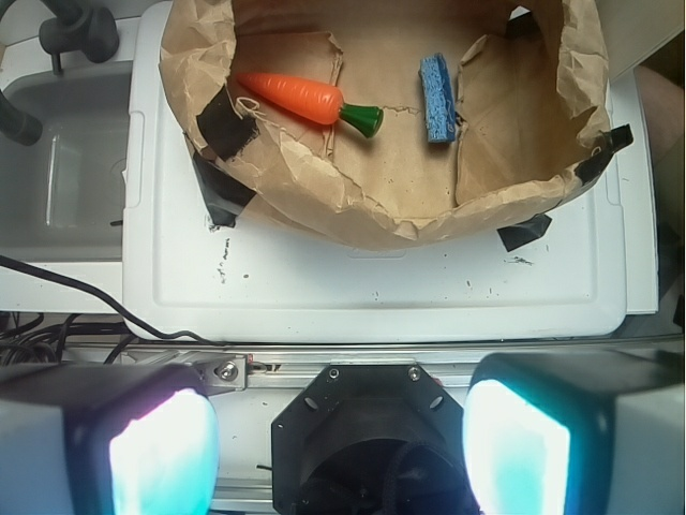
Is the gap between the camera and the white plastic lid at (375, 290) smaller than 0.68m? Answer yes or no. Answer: Yes
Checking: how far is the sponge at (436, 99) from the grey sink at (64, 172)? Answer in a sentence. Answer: They're about 0.350m apart.
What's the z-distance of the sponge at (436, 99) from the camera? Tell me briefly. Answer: Looks like 0.267m.
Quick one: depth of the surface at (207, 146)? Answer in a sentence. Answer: I'd estimate 0.172m.
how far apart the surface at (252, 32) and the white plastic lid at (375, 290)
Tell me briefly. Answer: Just about 0.233m.
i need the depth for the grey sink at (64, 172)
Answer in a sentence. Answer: That's 0.331m.
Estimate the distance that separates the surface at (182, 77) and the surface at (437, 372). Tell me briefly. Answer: approx 0.263m
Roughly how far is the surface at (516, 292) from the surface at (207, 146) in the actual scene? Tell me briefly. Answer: Close to 0.247m.
